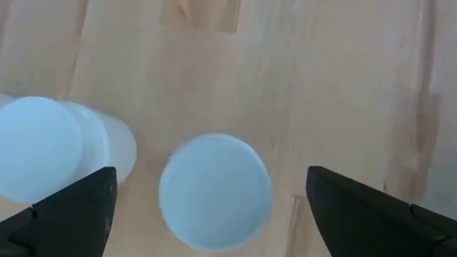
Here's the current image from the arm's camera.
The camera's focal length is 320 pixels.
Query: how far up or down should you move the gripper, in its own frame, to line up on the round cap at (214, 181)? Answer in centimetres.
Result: 0.5 cm up.
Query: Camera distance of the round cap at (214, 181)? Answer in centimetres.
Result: 9.9 cm.
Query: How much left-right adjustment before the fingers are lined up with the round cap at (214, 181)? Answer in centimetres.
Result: 0.3 cm to the left.
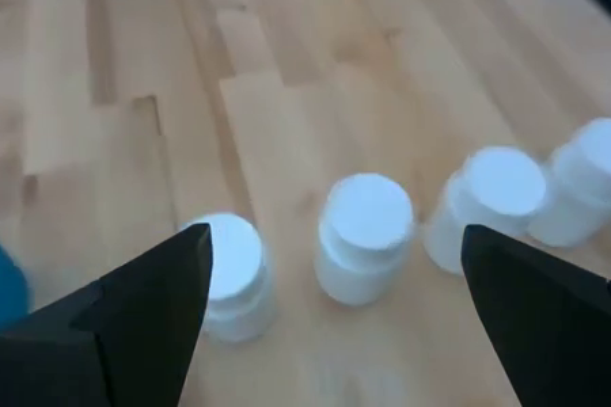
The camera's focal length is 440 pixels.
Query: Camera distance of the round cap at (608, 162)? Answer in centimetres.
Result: 20.6 cm.
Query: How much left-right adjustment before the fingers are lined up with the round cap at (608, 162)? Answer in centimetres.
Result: 13.6 cm to the right.
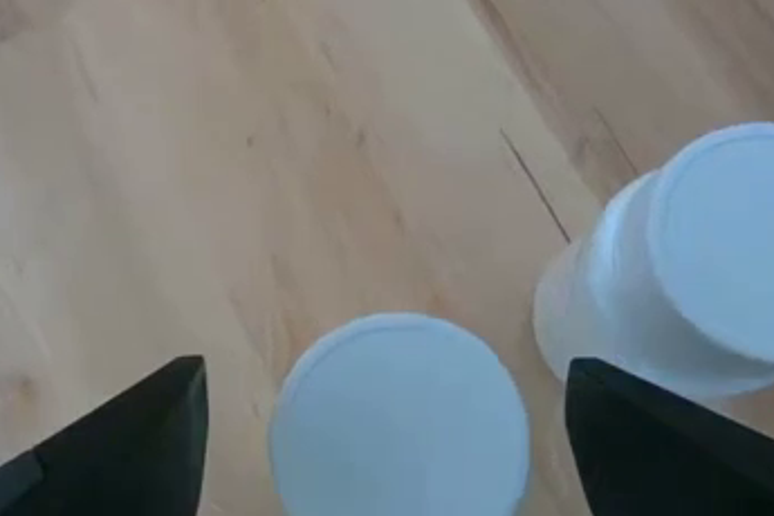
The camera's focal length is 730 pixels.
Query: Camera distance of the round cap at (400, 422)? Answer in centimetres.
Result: 10.2 cm.
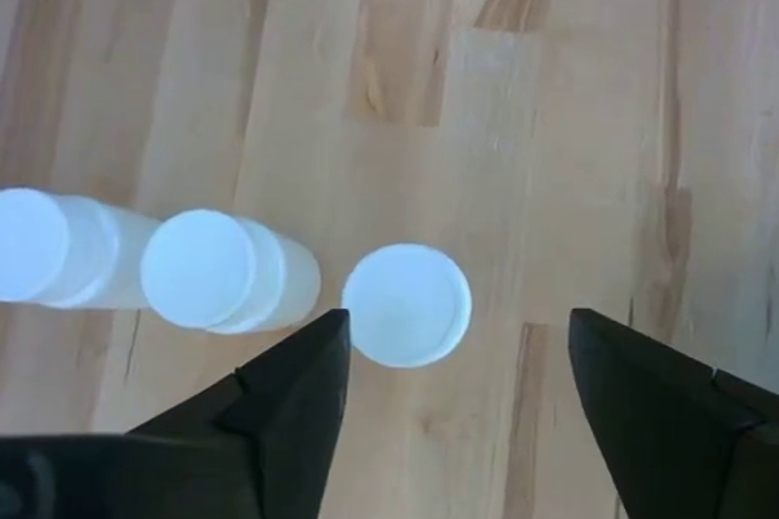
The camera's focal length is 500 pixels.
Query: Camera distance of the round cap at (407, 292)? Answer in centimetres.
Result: 14.5 cm.
